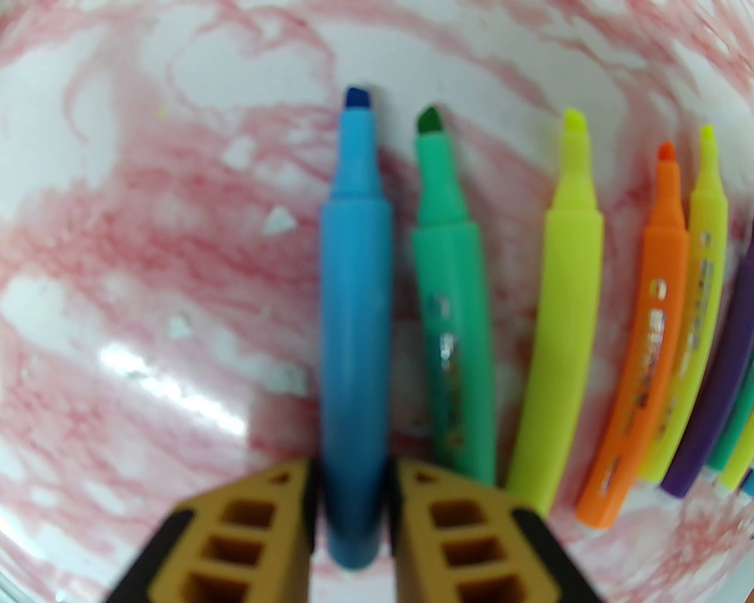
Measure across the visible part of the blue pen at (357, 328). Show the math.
True span ≈ 1.4 cm
Edge pixels: (320, 328), (390, 328)
Apparent span = 390 - 320 = 70 px
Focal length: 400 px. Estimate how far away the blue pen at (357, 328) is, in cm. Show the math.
Depth = focal length * true span / apparent span = 400 * 1.4 / 70 = 8.0 cm
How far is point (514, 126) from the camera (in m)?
0.086
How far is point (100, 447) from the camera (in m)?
0.095
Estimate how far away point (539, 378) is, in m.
0.085
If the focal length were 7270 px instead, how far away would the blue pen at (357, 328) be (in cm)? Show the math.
Depth = focal length * true span / apparent span = 7270 * 1.4 / 70 = 145.4 cm
